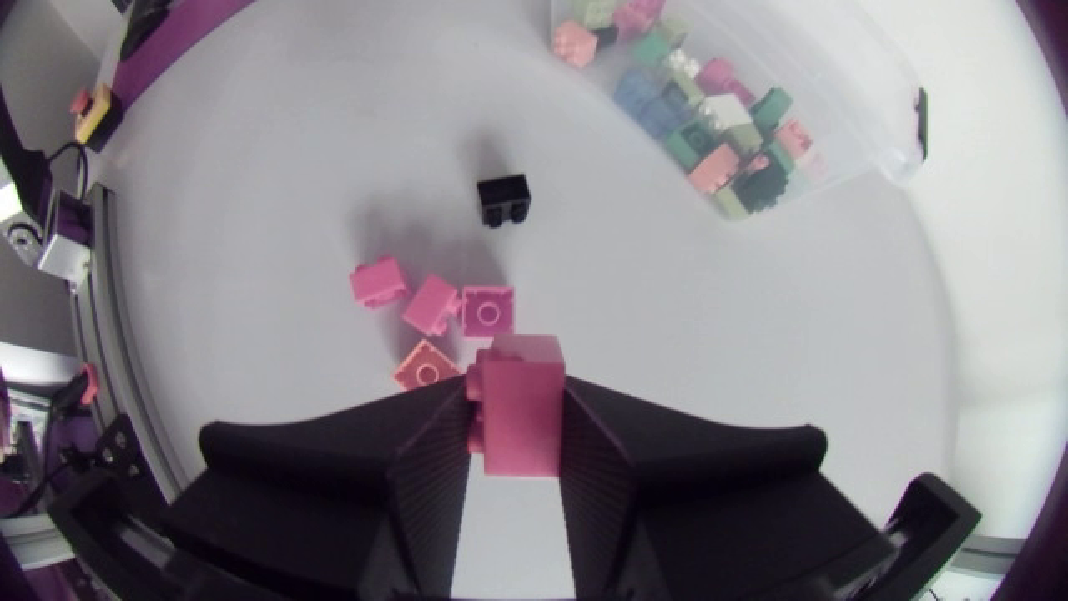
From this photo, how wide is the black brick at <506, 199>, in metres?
0.031 metres

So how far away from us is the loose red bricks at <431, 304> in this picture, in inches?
8.5 inches

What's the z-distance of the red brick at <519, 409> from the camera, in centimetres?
8.8 centimetres

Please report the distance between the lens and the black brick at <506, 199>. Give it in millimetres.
232 millimetres

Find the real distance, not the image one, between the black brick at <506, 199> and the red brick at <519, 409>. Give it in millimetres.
166 millimetres

